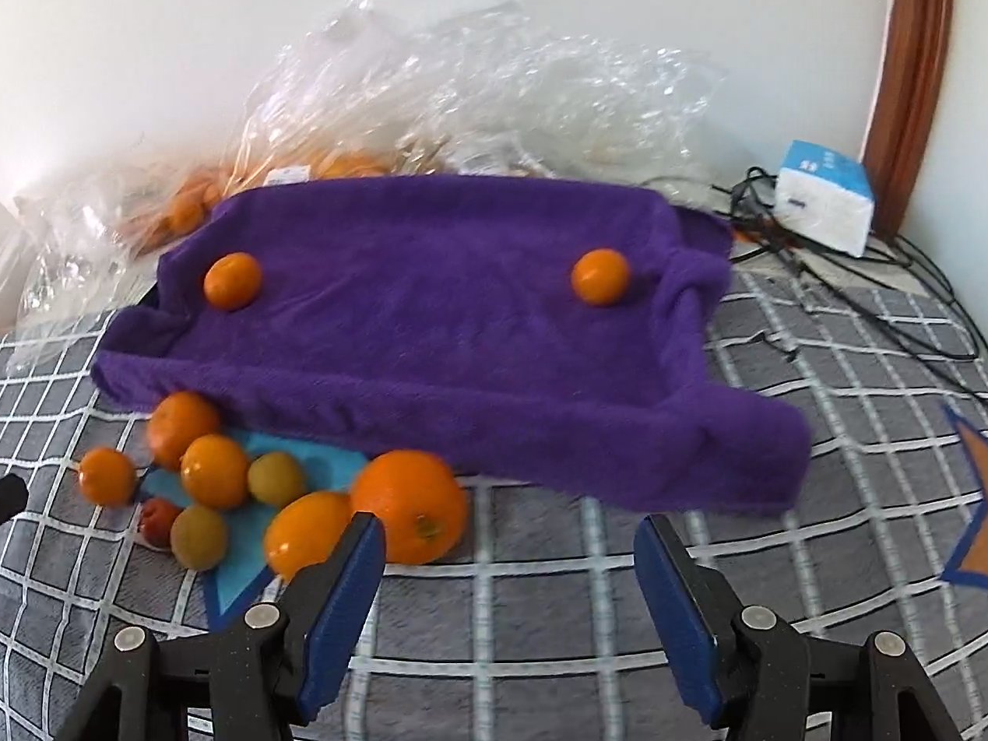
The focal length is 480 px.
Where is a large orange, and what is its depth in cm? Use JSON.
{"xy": [412, 489], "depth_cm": 15.4}
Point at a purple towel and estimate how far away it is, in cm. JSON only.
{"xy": [416, 314], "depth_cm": 25.9}
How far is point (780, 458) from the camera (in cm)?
16.8
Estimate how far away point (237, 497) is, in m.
0.176
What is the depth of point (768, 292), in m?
0.271
